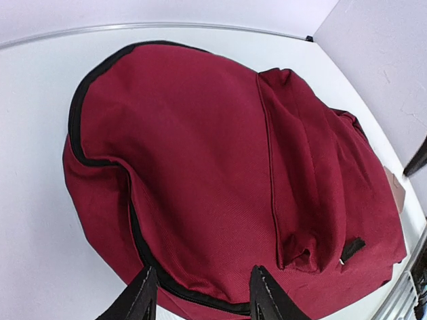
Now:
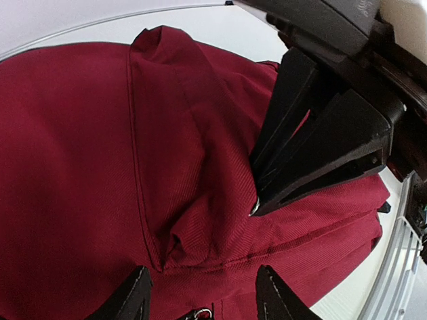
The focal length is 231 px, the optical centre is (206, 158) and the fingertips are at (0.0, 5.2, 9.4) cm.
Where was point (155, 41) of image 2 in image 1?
[283, 82]
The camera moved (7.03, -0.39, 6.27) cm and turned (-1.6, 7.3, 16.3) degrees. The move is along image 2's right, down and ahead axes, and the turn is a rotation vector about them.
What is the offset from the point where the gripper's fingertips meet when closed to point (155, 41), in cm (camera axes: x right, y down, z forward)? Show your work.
Match in image 1: (283, 82)
Lens distortion: too large to triangulate
Depth by eye ~ 19.1 cm
Right of the camera ~ -4.7 cm
Down from the camera ~ -10.7 cm
Offset = (right, down, depth) - fingertips = (-4.7, -10.7, 19.1) - (0.0, 5.2, 9.4) = (-4.7, -15.9, 9.7) cm
Would the fingertips close on that exact spot? no
